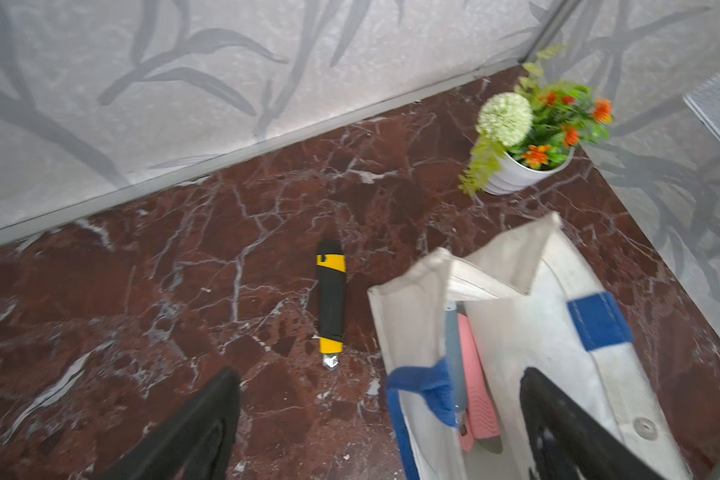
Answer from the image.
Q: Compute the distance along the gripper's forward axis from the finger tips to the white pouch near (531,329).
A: 14.0 centimetres
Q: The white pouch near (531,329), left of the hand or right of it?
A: right
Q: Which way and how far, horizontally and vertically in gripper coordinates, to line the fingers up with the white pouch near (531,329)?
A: right by 14.1 centimetres, then down by 12.4 centimetres
